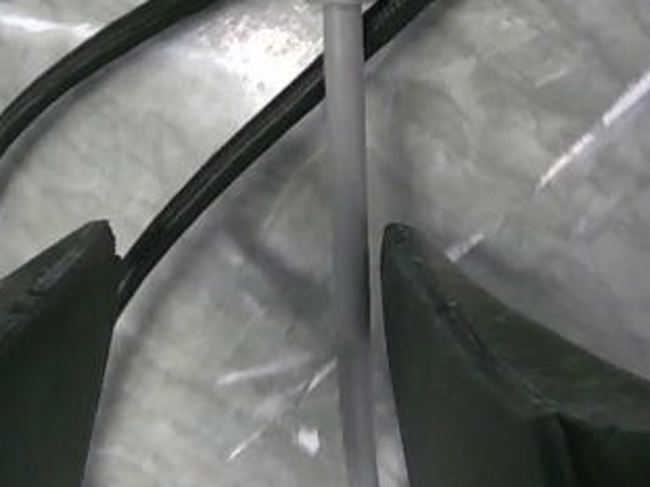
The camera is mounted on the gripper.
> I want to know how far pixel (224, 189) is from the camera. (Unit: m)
0.154
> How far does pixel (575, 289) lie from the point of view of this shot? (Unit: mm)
152
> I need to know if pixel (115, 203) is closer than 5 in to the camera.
No
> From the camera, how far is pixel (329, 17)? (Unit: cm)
12.4
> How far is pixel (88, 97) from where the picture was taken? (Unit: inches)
6.7
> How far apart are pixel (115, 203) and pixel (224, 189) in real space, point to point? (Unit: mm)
35
